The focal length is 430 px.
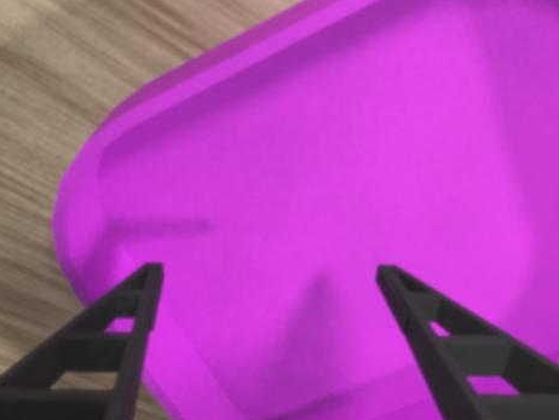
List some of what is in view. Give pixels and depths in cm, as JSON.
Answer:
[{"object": "tray", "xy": [404, 164], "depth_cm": 13.4}]

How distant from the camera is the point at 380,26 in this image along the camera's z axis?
11.5 centimetres

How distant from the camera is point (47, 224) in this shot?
0.421 ft

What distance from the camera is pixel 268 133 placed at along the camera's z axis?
123 mm

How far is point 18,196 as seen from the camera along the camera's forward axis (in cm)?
12.3

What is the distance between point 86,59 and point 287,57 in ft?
0.178

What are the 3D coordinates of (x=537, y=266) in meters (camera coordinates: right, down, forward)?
(0.084, 0.018, 0.159)

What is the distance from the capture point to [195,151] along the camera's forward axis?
0.401 ft

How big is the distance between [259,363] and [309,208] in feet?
0.208

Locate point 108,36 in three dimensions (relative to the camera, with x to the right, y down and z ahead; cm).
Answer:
(-4.5, -4.6, 10.7)

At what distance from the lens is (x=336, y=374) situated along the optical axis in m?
0.169

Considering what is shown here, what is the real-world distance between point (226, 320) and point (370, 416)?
0.241 feet

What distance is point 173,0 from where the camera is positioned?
106 millimetres

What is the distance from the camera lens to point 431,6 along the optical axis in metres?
0.115
